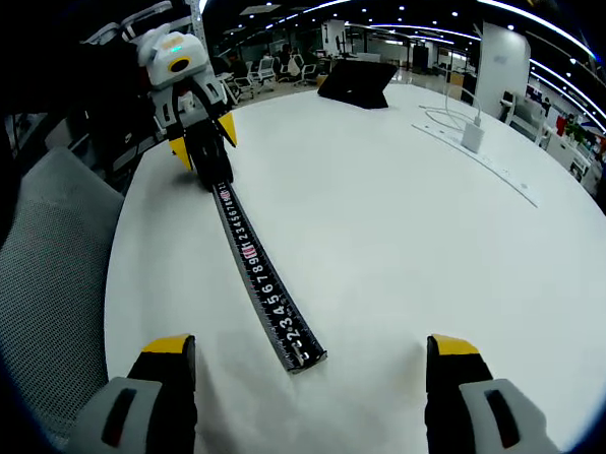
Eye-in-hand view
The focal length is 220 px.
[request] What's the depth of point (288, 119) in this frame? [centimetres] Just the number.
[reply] 43.5
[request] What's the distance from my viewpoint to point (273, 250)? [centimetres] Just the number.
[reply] 18.8
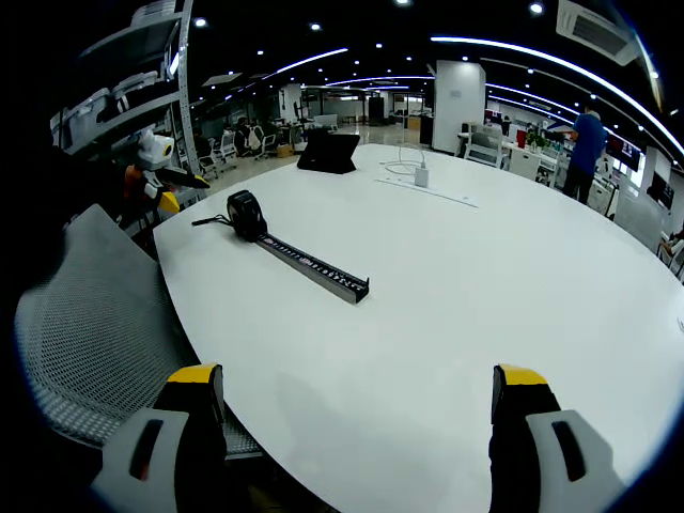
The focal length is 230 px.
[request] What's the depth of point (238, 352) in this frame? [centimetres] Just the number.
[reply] 21.2
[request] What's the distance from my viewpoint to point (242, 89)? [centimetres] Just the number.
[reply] 444.9
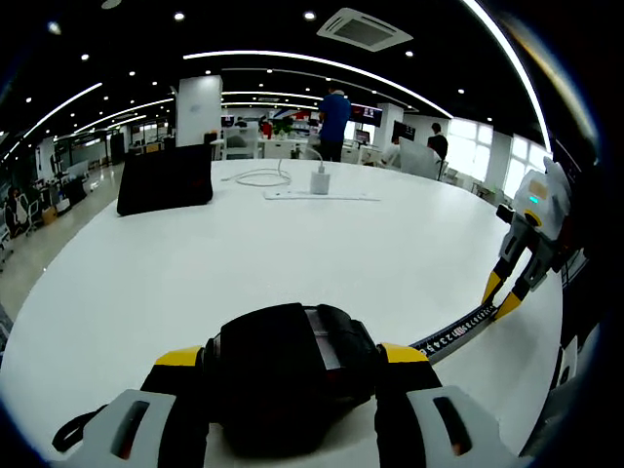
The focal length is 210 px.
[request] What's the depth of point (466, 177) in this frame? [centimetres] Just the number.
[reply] 377.3
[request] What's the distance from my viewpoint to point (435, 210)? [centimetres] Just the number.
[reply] 53.2
